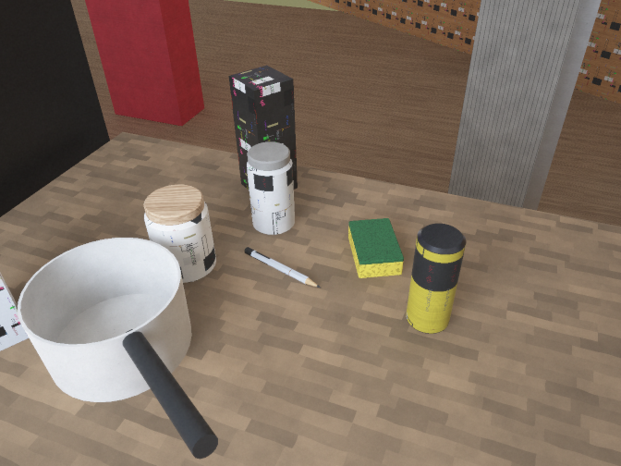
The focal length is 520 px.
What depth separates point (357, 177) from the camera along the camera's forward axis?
919 millimetres

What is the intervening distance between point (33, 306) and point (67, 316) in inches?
2.68

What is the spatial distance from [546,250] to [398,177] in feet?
6.295

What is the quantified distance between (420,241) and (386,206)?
284mm

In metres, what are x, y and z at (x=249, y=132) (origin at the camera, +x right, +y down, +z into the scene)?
(-0.093, -0.154, 0.805)

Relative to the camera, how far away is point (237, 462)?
0.513 m

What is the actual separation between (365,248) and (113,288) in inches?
13.27

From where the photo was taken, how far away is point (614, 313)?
657 millimetres

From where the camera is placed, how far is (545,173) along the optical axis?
6.826ft

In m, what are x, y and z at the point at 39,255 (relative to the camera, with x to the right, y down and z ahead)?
(-0.395, 0.033, 0.767)

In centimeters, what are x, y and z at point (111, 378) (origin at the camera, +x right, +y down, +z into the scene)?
(-20.7, 15.1, 54.7)

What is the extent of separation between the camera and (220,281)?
717 millimetres

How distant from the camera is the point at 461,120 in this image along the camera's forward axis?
1.845 metres

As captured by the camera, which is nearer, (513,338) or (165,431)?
(165,431)

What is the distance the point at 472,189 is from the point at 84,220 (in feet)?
4.973

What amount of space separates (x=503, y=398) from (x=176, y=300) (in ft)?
1.209

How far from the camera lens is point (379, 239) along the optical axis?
734mm

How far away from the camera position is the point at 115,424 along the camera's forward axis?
548mm

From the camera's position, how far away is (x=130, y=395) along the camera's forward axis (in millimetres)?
573
